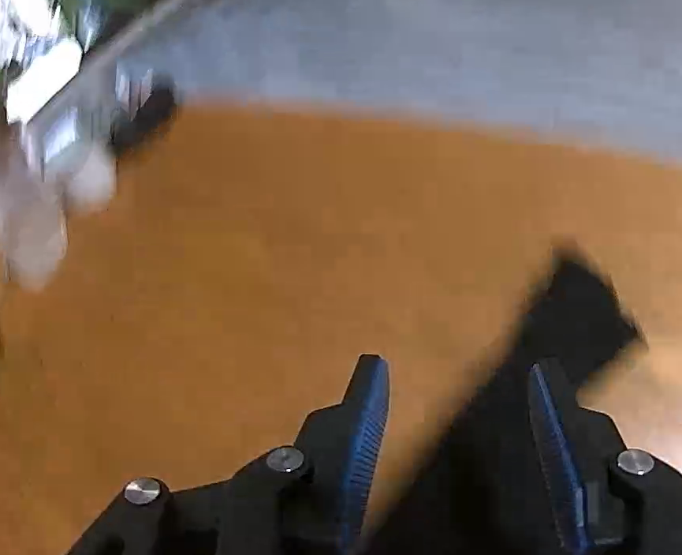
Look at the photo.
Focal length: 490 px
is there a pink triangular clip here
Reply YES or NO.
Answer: NO
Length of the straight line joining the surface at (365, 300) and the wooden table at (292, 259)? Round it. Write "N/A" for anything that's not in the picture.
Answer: 6 centimetres
